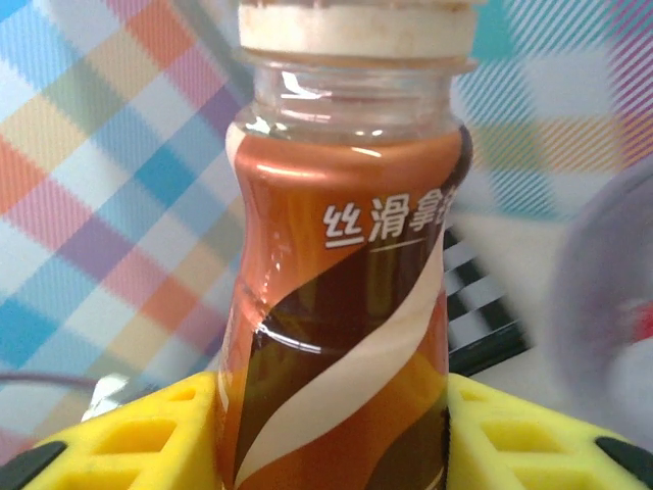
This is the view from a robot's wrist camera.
Estimate depth: the spot at 102,61. Measure in millimeters. Roughly is fine. Reply in plain English. Answer: About 636 mm from the camera.
Quick one: how much further out is the spot at 244,97 than the spot at 531,328? Measure in millimeters. Roughly is fine. Reply in plain English. Answer: 297 mm, approximately.
Measure the spot at 473,188 to the spot at 274,400, straight line. Measure in millimeters. Roughly is fine. Reply in plain English. Answer: Roughly 675 mm.
Calculate the distance from the spot at 479,459 to the spot at 106,211. Measure in millimeters. Roughly is fine. Reply in plain English. Answer: Just about 735 mm.
